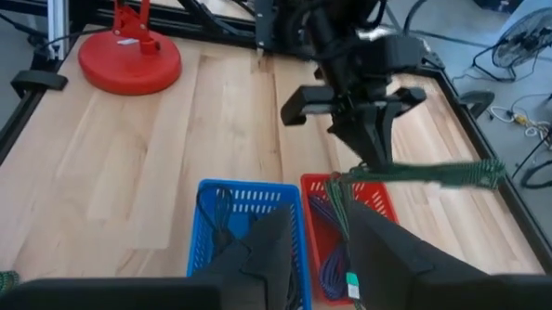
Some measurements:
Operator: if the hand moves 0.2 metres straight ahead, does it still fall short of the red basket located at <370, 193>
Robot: Yes.
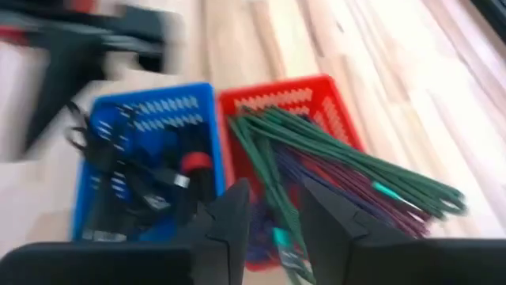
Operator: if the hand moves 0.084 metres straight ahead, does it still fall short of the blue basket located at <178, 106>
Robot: Yes.
